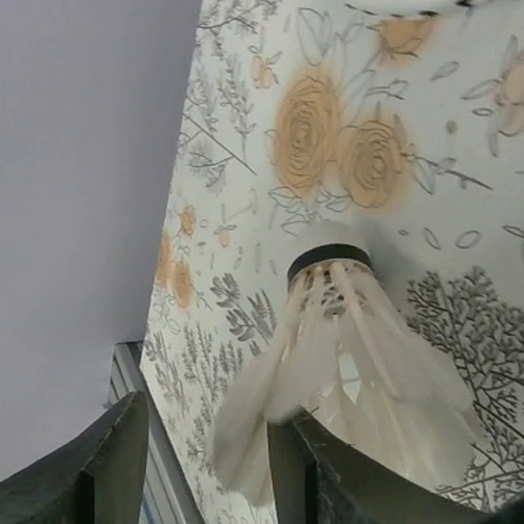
**Question:** How far apart sideways are the gripper tips and the small white shuttlecock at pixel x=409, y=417, and in what direction?
[A] left by 50 millimeters [B] right by 50 millimeters
**Answer:** B

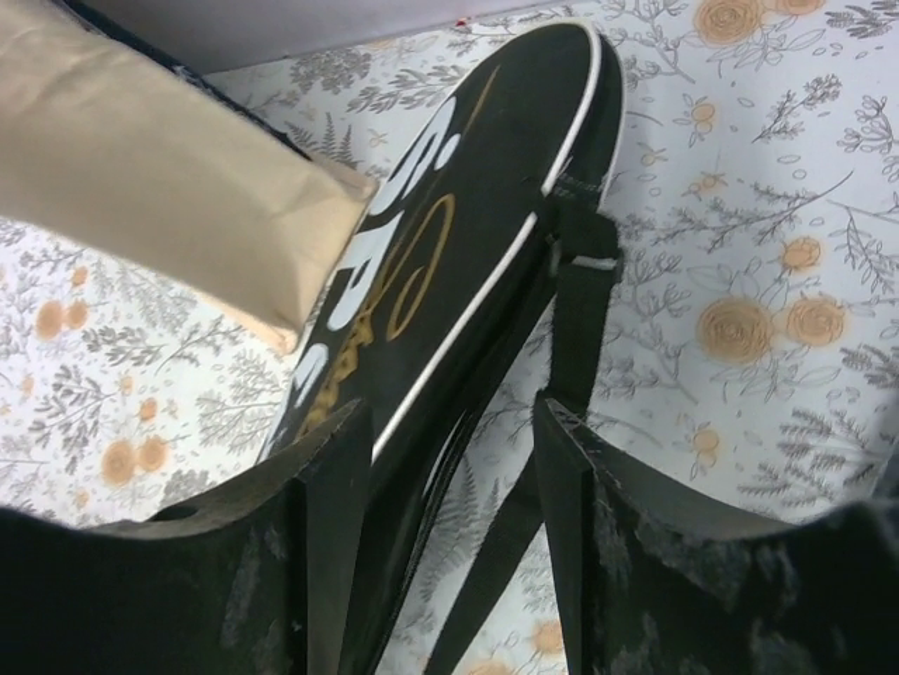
**Question:** How far apart sideways are the gripper tips and the black woven strap at pixel x=587, y=253, and in what direction?
[A] right by 46 millimeters [B] left by 46 millimeters
**Answer:** A

